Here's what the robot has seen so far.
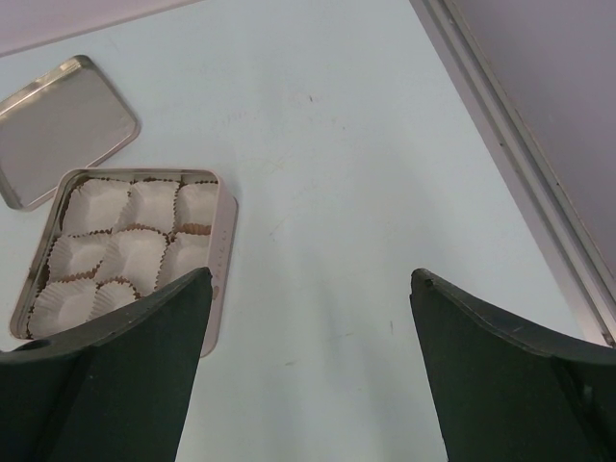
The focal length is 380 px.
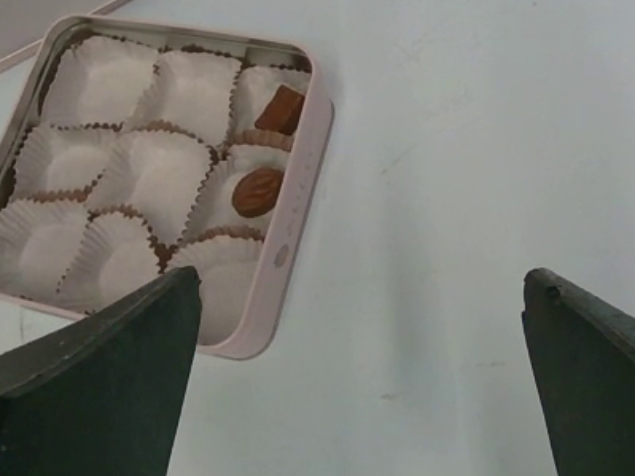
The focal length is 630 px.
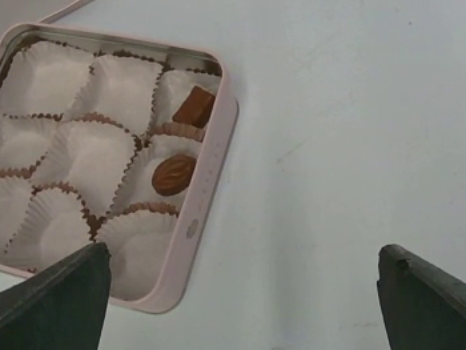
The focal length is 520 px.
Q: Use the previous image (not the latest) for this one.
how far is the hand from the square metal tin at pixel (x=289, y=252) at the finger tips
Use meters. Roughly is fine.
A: 0.22
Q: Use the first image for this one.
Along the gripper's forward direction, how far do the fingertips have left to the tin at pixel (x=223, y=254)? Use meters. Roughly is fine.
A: 0.14
